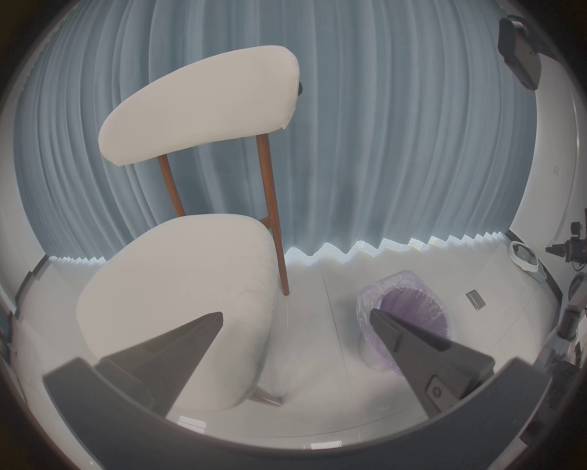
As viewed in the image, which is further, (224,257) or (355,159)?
(355,159)

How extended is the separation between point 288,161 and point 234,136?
13.85 inches

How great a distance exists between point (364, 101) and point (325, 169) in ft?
1.00

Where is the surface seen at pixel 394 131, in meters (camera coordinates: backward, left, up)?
(-0.537, -0.431, 0.445)

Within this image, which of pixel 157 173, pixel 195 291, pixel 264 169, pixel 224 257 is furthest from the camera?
pixel 157 173

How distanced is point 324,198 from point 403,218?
0.50 metres

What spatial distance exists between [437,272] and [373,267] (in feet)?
1.32

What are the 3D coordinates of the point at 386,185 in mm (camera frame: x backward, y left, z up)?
(-677, -440, 237)

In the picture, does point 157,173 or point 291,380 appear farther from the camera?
point 157,173

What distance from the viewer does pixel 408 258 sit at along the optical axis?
2.659 ft

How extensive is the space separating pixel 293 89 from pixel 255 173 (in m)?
0.45

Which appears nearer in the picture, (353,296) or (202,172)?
(202,172)

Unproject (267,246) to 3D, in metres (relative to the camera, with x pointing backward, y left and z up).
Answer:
(-0.276, 0.048, -0.020)

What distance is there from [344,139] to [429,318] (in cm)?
70.3

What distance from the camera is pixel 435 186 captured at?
667mm

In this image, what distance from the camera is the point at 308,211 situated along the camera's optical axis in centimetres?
66.8

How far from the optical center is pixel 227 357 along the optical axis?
0.12m

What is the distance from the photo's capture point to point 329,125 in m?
0.52

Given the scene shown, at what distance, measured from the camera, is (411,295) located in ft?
1.31

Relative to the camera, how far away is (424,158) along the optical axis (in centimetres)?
58.3

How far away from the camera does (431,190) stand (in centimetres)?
65.3

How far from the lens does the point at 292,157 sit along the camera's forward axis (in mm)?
604

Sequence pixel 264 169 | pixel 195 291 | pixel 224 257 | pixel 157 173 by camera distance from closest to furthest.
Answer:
1. pixel 195 291
2. pixel 224 257
3. pixel 264 169
4. pixel 157 173
